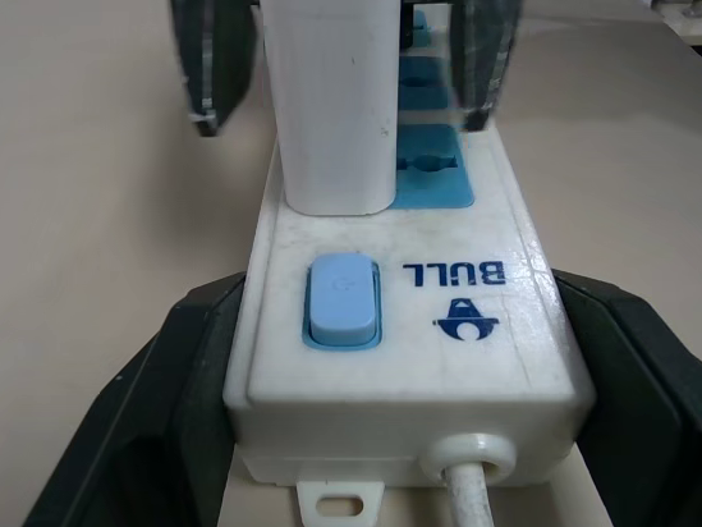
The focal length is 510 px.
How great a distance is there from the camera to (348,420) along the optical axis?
0.260 ft

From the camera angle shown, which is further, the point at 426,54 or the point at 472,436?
the point at 426,54

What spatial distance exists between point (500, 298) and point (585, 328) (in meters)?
0.014

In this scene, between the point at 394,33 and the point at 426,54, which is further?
the point at 426,54

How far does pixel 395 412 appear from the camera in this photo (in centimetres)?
7.8

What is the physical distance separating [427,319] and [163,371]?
0.043 meters

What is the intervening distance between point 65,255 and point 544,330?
4.88 inches

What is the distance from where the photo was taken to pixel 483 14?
0.288 feet

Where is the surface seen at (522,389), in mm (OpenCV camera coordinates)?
(25, 19, 75)

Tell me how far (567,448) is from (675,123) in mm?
151

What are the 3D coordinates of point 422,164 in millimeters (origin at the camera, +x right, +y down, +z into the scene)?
(17, -23, 116)

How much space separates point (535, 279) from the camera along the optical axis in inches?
3.60

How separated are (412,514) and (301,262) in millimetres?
51

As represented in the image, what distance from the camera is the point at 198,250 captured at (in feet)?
0.454

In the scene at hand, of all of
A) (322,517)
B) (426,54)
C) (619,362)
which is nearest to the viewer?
(619,362)

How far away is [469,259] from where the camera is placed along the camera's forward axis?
9.5cm

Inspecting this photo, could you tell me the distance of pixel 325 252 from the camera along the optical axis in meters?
0.097

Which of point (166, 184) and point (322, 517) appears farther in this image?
point (166, 184)

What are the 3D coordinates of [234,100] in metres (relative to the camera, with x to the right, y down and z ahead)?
(-0.024, -0.034, 0.104)

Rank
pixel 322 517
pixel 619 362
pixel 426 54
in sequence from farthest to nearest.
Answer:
pixel 426 54 → pixel 322 517 → pixel 619 362

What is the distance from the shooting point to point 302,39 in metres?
0.081

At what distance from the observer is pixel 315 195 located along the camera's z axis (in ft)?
0.334

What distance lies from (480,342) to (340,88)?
0.049 metres
